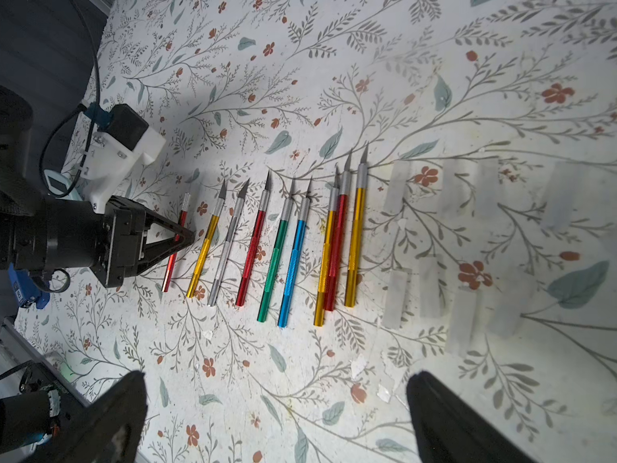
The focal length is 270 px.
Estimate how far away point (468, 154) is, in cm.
19.8
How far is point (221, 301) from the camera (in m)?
0.287
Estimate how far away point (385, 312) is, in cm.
20.1
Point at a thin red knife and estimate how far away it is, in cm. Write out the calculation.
Location: (268, 183)
Edge pixels: (239, 306), (270, 175)
Size in pixels = sqrt((270 - 239)**2 + (306 - 175)**2) = 135 px
Real size ~ 13.1 cm
Distance = focal length * real size / size in pixels = 270 * 13.1 / 135 = 26.2 cm
